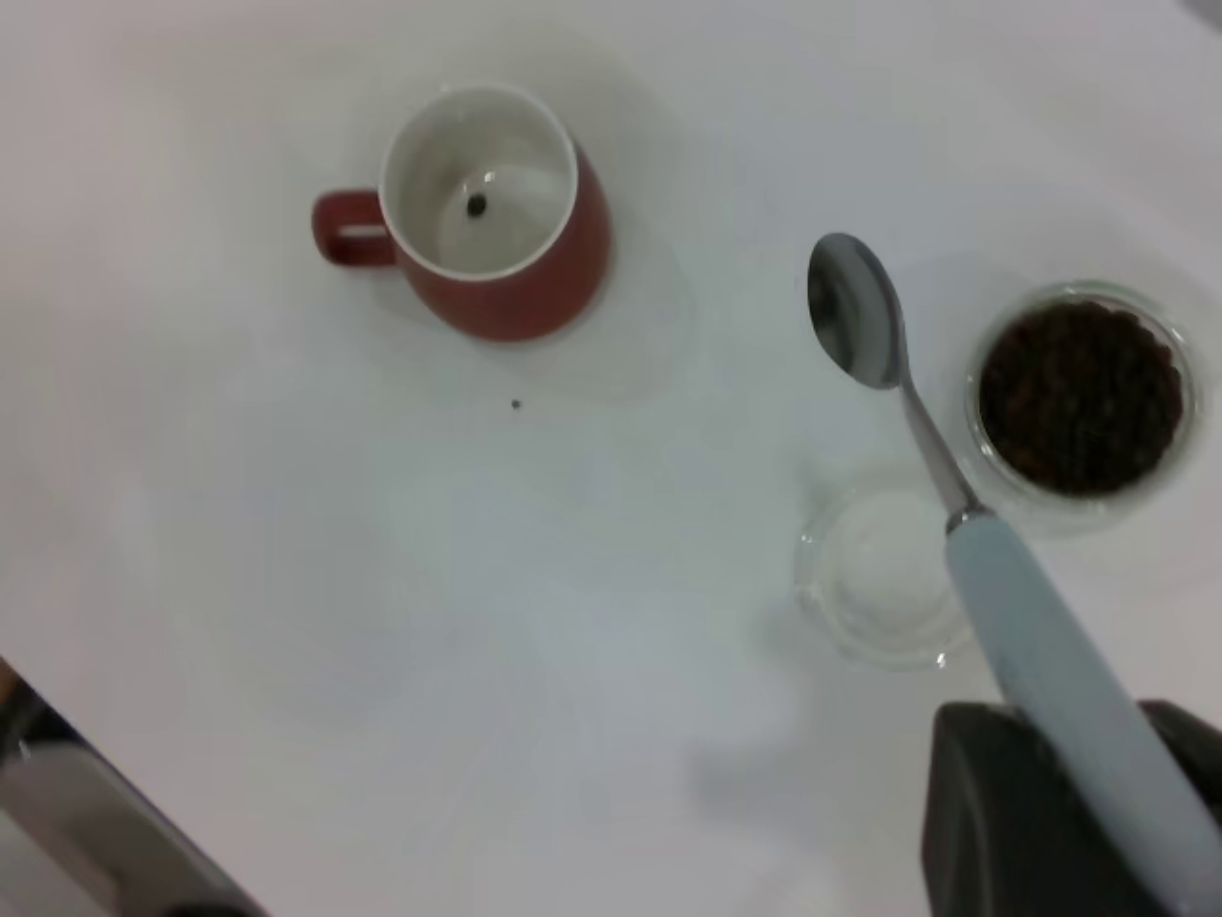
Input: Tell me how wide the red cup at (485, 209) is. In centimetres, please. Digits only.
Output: 10.7
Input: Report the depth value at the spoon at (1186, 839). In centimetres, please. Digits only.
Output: 10.7
